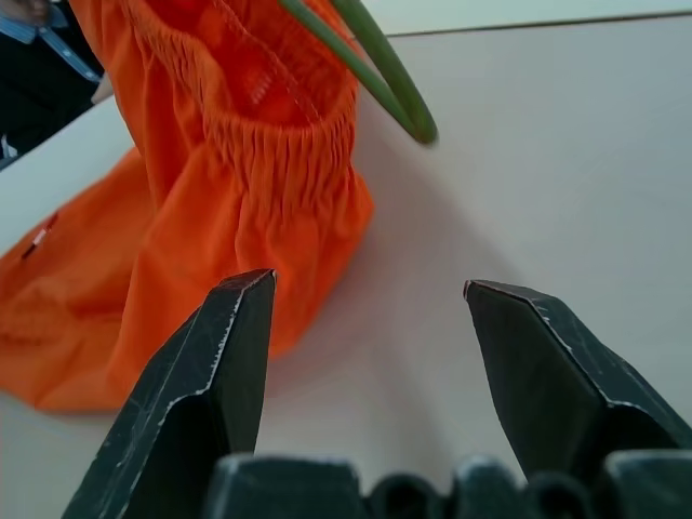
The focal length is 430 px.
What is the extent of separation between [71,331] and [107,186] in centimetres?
12.2

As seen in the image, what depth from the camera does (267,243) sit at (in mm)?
162

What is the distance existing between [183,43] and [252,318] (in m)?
0.131

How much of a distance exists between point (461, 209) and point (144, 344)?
0.510 feet

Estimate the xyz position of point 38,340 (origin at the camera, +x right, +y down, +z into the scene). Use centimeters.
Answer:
(-18.5, 5.1, 25.9)

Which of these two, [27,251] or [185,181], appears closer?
[185,181]

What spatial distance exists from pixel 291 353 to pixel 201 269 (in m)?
0.051

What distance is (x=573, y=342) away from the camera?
2.59 inches

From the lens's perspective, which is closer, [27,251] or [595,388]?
[595,388]

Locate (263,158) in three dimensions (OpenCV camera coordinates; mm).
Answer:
(-26, -34, 148)

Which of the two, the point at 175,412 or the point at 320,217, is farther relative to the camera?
the point at 320,217

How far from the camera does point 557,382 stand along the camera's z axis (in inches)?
2.57

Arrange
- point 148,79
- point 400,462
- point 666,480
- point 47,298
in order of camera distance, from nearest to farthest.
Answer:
point 666,480
point 400,462
point 148,79
point 47,298

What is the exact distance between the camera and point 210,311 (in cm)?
7.0

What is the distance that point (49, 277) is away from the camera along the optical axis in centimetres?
29.5

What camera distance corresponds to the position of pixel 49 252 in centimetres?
31.8

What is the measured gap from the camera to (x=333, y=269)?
0.178 m

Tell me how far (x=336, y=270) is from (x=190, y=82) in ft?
0.310

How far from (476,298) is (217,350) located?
6.3 centimetres

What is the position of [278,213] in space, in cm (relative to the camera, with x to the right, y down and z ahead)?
(-2.3, -1.6, 15.9)

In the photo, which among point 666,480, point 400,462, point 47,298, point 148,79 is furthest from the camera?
point 47,298

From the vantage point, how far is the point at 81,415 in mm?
208

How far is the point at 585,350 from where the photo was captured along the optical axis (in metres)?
0.064
